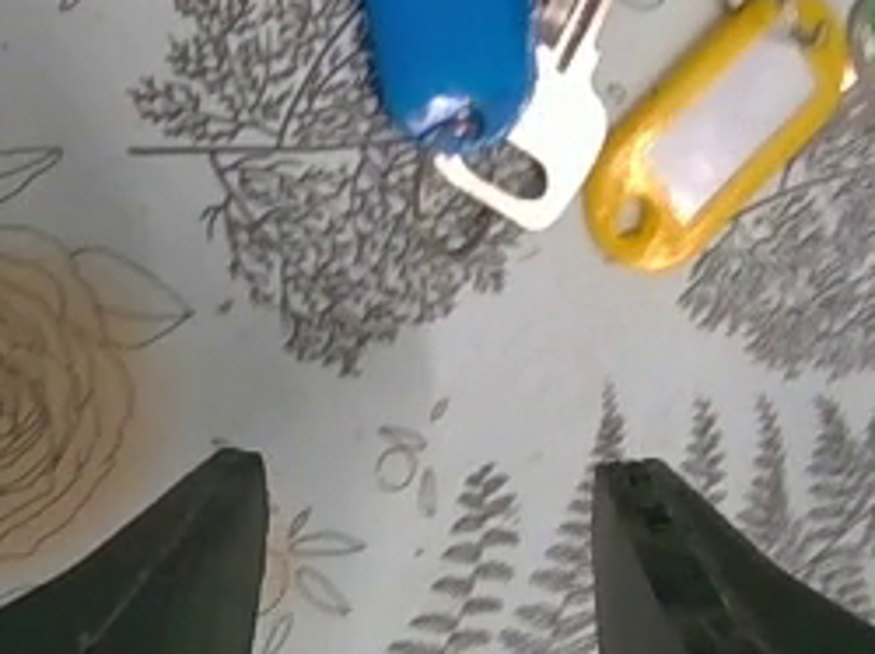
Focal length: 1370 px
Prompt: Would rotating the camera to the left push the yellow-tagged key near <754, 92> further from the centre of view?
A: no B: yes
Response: B

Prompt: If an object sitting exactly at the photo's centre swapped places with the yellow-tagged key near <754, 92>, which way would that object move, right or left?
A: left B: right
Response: B

